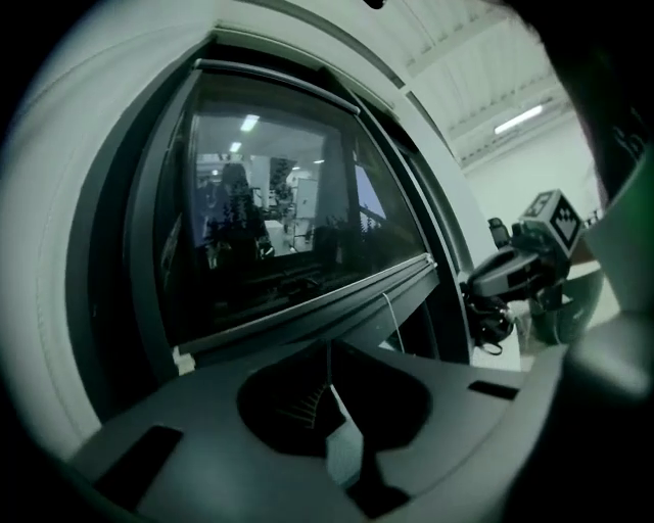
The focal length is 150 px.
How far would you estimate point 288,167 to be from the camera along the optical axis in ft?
0.895

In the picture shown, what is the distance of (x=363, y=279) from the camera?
11.11 inches

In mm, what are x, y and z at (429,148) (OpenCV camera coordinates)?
(845, -948, 985)

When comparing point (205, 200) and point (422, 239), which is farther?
point (422, 239)

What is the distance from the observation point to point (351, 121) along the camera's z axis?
0.519m

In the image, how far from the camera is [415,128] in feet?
3.303

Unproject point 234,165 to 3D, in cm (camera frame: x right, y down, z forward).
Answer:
(-15.6, -15.8, 20.8)

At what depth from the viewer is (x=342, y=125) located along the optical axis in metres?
0.467

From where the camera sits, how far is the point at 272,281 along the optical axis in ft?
0.650

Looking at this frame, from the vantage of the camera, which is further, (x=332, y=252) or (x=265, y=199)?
(x=332, y=252)

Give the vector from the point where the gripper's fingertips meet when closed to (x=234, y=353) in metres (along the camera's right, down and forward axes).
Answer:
(-0.112, 0.049, 0.029)

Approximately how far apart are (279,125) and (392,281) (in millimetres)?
459

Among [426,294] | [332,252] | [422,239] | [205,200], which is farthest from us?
[422,239]

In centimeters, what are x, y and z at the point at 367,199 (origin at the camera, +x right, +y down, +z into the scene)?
(10.0, -16.1, 38.1)

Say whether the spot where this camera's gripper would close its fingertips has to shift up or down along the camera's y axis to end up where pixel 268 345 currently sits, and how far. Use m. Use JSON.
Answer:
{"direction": "down", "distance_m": 0.046}

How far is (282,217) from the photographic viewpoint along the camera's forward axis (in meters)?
0.236

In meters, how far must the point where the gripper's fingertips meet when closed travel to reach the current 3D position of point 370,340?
0.171

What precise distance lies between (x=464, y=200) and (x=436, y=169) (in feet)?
1.123

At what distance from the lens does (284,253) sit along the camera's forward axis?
220 millimetres

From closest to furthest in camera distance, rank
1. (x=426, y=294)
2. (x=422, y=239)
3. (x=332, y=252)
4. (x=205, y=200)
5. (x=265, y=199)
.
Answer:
(x=205, y=200)
(x=265, y=199)
(x=332, y=252)
(x=426, y=294)
(x=422, y=239)

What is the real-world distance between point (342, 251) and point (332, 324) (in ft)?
0.432

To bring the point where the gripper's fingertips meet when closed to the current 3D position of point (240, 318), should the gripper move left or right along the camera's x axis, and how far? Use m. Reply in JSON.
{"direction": "left", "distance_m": 0.112}

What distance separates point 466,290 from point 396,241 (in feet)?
2.894

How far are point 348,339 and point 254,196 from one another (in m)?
0.266

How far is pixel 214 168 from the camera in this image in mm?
186

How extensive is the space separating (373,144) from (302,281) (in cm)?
64.2

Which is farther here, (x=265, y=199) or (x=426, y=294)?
(x=426, y=294)
